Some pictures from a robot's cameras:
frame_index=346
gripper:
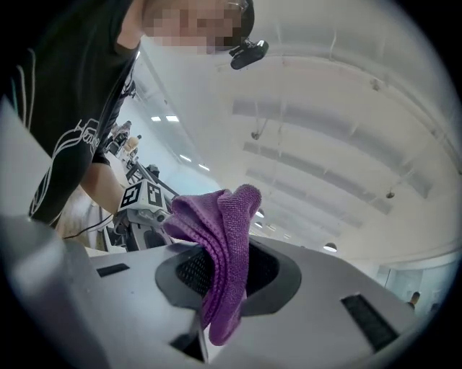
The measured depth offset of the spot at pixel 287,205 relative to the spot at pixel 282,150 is one hundred eighty-four centimetres.
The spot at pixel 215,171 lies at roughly three hundred sixty-three centimetres from the camera.
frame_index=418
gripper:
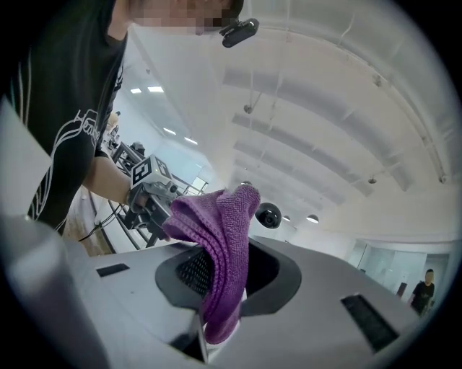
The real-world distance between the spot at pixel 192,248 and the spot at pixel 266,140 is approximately four hundred twenty-eight centimetres.
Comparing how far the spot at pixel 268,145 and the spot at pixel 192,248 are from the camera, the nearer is the spot at pixel 192,248.
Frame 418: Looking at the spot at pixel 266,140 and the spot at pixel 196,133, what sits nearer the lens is the spot at pixel 196,133.
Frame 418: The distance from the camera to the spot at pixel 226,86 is two hundred thirty-two centimetres.
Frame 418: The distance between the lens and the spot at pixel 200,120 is two hundred sixty-five centimetres.
